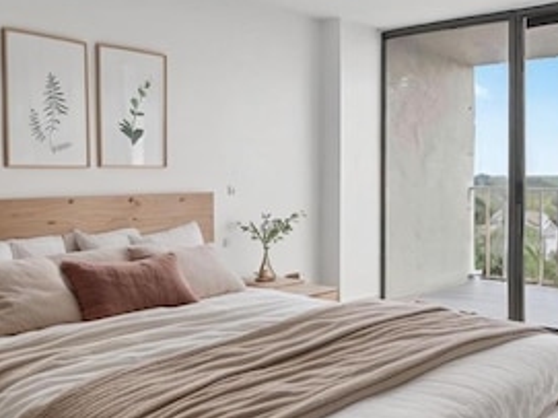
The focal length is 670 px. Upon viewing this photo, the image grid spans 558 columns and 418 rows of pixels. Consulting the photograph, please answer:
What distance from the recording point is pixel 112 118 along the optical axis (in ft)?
13.3

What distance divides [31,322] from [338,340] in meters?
1.30

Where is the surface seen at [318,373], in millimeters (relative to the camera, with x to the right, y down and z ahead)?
(136, 535, 2200)

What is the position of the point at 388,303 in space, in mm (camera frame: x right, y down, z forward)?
(528, 449, 3153)

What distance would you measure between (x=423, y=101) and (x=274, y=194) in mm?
1666

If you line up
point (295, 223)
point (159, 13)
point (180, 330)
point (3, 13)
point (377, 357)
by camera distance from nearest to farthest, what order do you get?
1. point (377, 357)
2. point (180, 330)
3. point (3, 13)
4. point (159, 13)
5. point (295, 223)

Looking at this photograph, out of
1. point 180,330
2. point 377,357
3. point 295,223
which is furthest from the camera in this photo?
point 295,223

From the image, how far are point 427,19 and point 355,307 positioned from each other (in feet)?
10.4

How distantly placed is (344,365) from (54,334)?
116cm

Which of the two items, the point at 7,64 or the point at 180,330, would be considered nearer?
the point at 180,330

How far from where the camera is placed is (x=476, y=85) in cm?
533

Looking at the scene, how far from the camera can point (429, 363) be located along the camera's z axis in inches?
89.0

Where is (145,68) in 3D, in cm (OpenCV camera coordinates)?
(-81, -87, 422)

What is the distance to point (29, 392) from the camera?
84.9 inches

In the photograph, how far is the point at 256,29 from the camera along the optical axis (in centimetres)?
491

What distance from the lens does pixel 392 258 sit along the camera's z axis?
5.84 meters

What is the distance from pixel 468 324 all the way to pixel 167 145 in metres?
2.38

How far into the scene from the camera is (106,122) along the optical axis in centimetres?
403

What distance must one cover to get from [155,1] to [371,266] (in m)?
2.82

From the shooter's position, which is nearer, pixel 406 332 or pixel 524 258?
pixel 406 332

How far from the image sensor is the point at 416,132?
5797 millimetres

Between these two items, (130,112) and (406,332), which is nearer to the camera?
(406,332)

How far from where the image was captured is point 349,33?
5.40 metres
